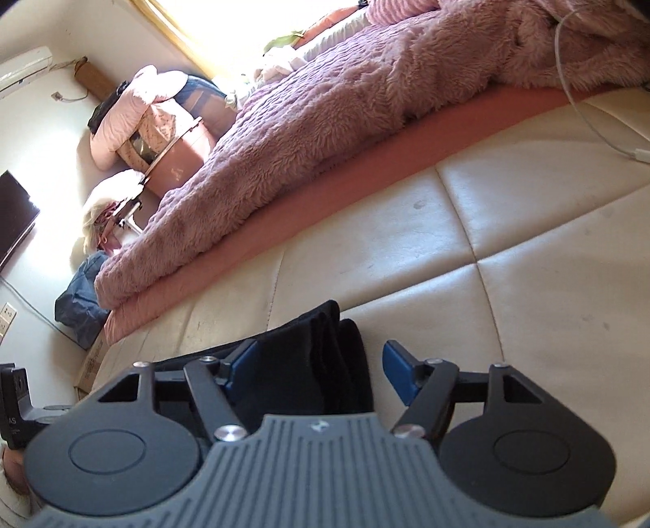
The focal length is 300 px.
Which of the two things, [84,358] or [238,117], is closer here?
[84,358]

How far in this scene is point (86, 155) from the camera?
5.161 ft

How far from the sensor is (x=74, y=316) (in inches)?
44.34

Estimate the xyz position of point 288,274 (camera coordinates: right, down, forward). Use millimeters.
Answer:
(-32, 1, 302)

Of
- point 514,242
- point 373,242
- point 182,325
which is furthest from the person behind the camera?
point 182,325

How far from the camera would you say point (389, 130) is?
33.2 cm

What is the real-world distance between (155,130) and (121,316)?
1.438 m

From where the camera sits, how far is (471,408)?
0.375ft

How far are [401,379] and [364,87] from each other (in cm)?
33.5

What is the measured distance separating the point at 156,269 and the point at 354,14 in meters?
2.032

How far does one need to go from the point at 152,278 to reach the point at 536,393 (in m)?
0.668

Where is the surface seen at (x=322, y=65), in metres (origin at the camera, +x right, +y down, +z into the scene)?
(0.007, -0.859, 1.043)

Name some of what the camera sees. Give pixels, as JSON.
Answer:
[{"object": "pants", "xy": [325, 349]}, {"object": "dark screen", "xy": [16, 228]}, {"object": "white cable", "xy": [569, 97]}]

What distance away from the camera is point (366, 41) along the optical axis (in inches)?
36.57

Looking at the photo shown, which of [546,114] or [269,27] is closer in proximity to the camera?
[546,114]

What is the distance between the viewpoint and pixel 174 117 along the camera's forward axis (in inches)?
64.41

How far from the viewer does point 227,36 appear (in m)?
1.667

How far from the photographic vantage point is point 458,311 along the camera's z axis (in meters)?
0.157
